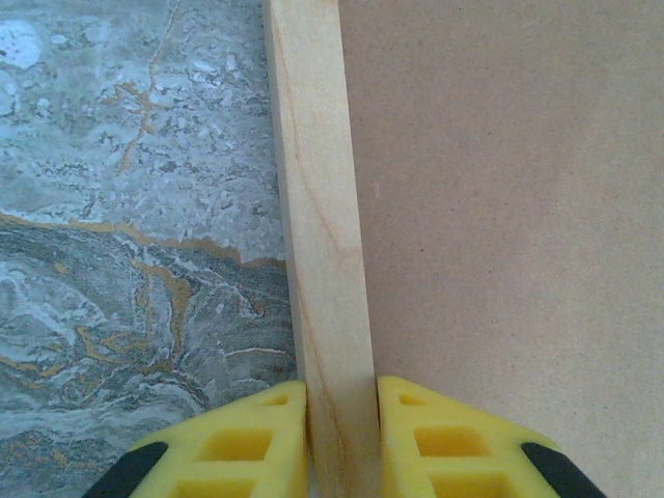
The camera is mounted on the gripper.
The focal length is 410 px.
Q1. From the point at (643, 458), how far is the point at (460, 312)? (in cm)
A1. Just about 7.3 centimeters.

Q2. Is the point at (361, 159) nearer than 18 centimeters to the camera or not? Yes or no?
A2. yes

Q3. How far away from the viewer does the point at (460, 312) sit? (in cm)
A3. The point at (460, 312) sits about 10.8 centimeters away.

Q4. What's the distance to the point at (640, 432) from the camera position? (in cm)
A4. 11.9 centimeters or so.

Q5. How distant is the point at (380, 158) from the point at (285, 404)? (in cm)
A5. The distance is about 6.3 centimeters.

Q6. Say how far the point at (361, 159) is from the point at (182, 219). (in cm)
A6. 4.6 centimeters or so.

